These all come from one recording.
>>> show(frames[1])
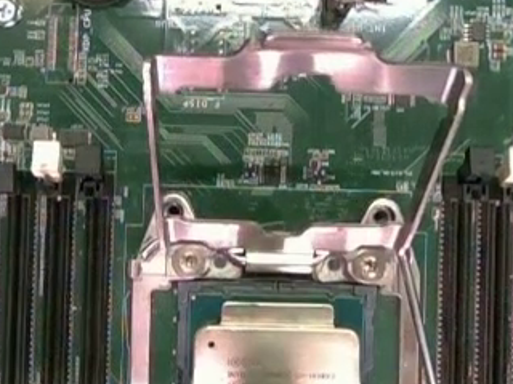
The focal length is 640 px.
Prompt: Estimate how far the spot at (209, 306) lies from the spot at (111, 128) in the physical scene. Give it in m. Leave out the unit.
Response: 0.053

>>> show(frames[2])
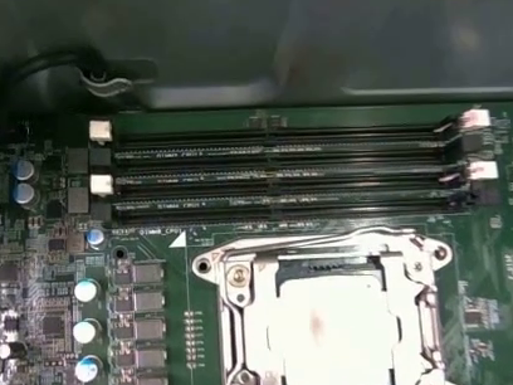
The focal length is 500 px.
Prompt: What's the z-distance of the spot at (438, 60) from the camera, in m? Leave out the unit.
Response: 0.187

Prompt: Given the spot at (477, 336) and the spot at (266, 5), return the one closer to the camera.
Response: spot at (266, 5)

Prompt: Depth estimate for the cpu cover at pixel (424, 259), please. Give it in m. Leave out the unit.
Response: 0.198

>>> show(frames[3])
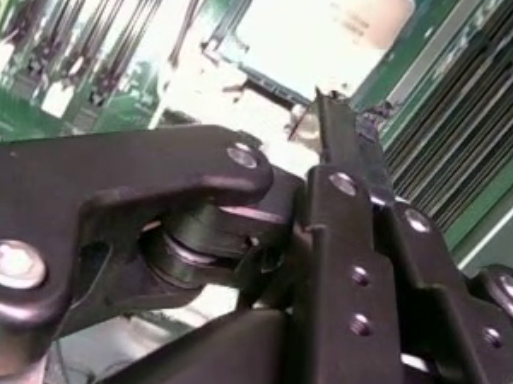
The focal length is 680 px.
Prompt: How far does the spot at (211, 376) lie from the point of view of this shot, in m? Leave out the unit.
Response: 0.074

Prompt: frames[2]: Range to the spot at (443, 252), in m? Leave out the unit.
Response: 0.205

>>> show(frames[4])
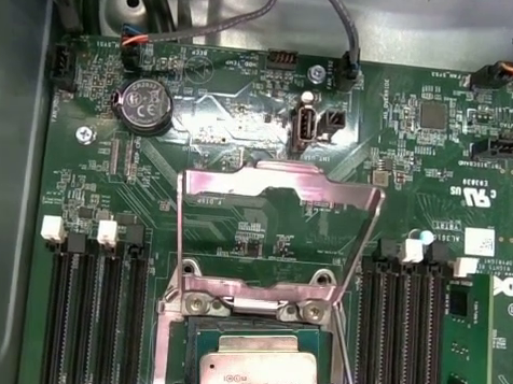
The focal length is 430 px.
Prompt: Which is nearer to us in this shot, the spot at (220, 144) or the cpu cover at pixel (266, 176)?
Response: cpu cover at pixel (266, 176)

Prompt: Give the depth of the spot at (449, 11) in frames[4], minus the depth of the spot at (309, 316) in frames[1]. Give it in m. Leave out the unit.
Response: 0.052

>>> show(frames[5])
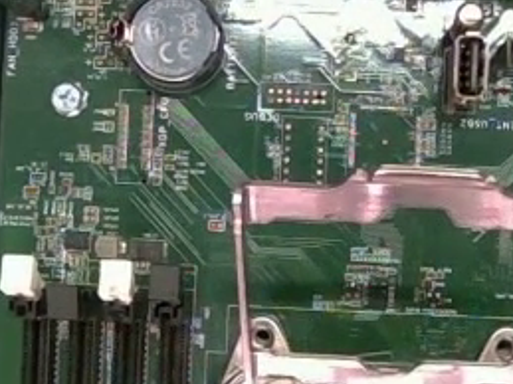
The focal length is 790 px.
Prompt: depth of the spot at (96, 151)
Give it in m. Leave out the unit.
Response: 0.184

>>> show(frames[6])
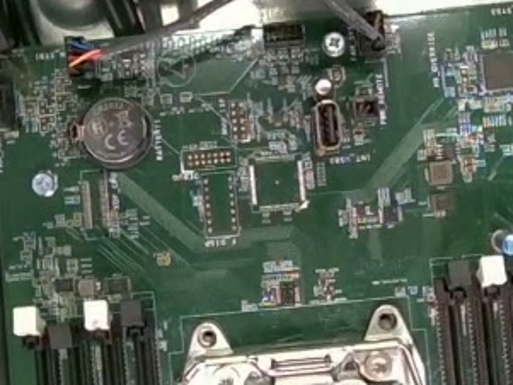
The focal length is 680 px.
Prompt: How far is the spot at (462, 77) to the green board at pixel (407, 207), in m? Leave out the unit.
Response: 0.045

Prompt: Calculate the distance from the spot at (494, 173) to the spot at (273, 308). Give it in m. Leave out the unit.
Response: 0.082

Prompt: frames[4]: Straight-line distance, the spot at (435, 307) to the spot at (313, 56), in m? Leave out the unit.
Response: 0.117

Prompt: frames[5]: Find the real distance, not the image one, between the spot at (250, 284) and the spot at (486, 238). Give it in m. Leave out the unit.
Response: 0.055

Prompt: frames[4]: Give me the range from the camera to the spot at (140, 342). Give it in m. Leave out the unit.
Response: 0.162

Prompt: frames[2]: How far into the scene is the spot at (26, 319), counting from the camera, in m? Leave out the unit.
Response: 0.177

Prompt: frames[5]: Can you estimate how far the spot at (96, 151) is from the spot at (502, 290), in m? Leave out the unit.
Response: 0.098

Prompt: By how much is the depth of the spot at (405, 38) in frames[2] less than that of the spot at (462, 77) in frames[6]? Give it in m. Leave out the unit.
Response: 0.042

